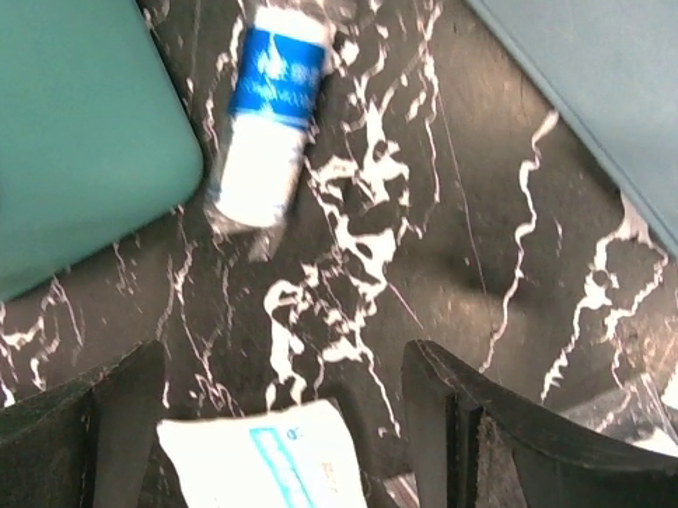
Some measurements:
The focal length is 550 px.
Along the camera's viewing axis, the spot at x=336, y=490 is twenty-five centimetres out.
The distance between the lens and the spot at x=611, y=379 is twenty-two centimetres.
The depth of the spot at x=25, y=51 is eighteen centimetres.
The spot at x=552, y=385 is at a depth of twenty-three centimetres.
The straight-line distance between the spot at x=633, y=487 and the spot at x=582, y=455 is two centimetres.
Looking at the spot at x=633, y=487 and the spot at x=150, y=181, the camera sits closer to the spot at x=633, y=487.
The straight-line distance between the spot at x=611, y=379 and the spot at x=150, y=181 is twenty centimetres.
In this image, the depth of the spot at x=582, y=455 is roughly seven centimetres.
